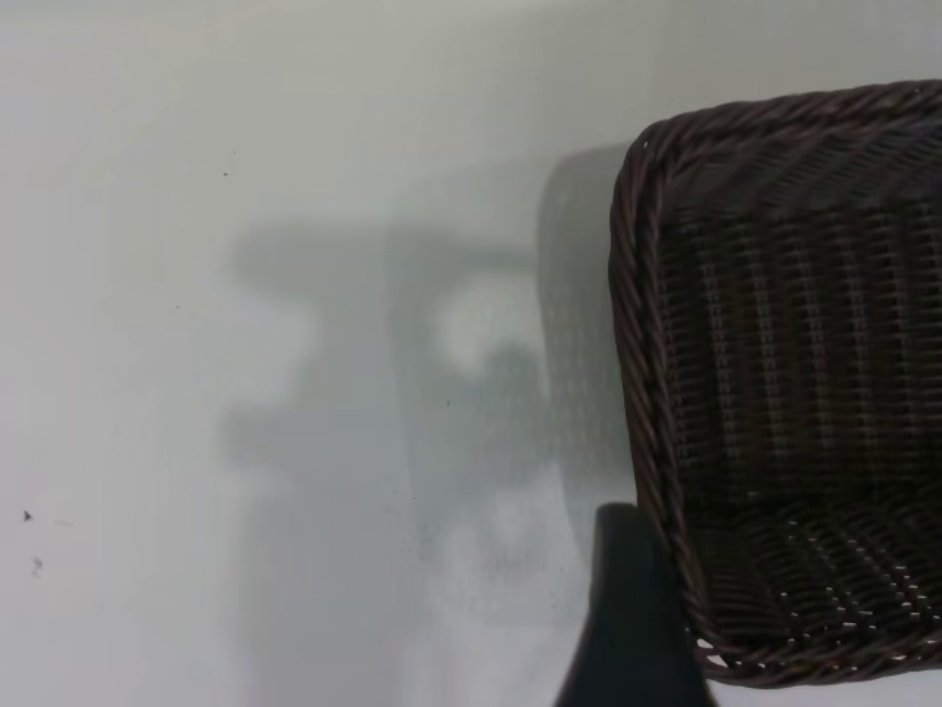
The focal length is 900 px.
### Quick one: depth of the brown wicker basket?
39.9 cm

